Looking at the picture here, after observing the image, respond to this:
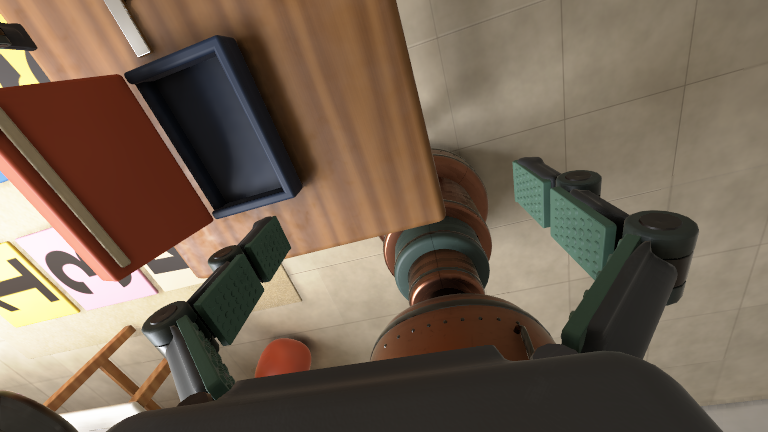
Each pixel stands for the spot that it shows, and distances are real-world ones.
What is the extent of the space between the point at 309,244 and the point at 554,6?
3.992 ft

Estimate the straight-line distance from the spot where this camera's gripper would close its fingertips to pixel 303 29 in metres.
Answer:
0.406

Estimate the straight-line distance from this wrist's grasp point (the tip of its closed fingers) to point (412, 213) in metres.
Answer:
0.403

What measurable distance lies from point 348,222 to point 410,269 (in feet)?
1.179

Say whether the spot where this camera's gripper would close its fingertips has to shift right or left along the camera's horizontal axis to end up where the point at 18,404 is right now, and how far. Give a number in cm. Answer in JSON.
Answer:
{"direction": "left", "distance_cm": 33.5}

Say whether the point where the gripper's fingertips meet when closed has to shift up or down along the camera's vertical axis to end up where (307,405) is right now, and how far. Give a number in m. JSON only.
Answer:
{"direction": "down", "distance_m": 0.034}

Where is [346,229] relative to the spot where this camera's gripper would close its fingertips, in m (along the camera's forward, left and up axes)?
(0.423, 0.082, -0.033)

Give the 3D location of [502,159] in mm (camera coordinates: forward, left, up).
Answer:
(1315, -540, 258)

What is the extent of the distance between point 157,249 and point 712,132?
1952mm

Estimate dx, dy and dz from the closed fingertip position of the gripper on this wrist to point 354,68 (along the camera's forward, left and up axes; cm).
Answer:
(28.8, 5.2, 22.9)

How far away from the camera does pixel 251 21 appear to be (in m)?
0.435

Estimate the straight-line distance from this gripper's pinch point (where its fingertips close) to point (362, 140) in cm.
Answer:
36.5

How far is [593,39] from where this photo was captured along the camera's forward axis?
109.2 centimetres

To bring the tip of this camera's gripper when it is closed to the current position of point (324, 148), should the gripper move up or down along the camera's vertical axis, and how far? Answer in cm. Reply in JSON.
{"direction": "up", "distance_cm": 11.7}

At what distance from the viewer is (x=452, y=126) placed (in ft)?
4.132

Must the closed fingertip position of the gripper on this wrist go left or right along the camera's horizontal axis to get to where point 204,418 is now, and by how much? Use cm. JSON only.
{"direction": "left", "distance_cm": 3.4}

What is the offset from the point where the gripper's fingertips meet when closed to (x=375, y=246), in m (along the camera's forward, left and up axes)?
(1.392, 0.051, -0.170)

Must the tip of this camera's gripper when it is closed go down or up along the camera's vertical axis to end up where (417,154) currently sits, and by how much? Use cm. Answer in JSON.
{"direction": "up", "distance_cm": 10.5}

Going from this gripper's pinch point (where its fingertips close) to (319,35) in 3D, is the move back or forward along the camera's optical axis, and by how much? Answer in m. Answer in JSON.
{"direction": "forward", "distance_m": 0.269}

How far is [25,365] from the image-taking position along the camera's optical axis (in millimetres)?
2203
